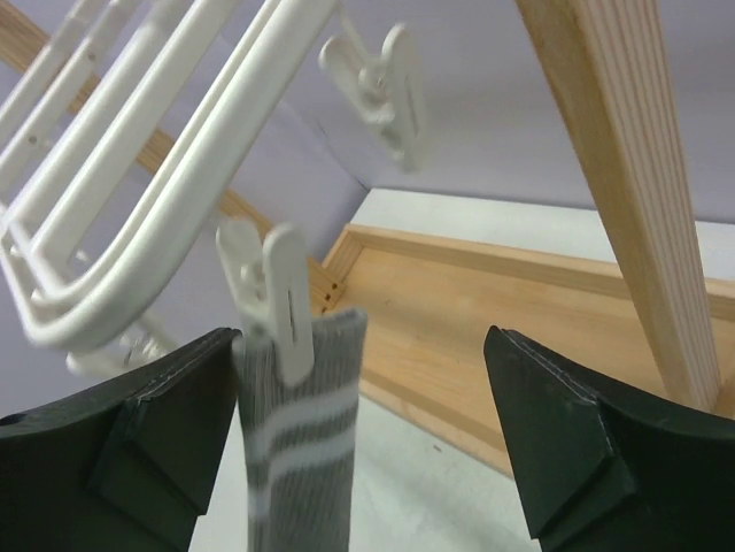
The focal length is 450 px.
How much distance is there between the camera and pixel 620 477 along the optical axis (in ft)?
0.234

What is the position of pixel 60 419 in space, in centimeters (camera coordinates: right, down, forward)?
(-4.9, 2.3, 7.2)

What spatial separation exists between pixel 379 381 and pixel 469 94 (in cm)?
37.8

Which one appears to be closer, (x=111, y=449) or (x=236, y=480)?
(x=111, y=449)

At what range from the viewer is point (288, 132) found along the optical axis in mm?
785

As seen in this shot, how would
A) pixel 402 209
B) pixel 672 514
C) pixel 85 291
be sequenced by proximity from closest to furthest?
1. pixel 672 514
2. pixel 85 291
3. pixel 402 209

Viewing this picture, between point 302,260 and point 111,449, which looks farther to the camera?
point 302,260

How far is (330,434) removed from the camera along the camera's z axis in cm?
15.9

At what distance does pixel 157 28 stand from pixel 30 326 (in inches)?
7.76

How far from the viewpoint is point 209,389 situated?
0.120 meters

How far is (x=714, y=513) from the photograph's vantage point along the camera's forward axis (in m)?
0.056

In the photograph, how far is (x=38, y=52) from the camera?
43.6 cm

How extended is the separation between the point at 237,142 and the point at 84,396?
0.070m

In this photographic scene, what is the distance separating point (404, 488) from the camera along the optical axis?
518mm

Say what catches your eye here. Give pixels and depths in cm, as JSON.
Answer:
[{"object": "clip", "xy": [283, 301], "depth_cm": 13.2}, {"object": "cuff", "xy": [326, 357], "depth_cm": 15.2}]

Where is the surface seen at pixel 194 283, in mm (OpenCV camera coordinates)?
(-276, 14, 730)

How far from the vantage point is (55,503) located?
0.204 ft

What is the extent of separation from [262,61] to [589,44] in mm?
88
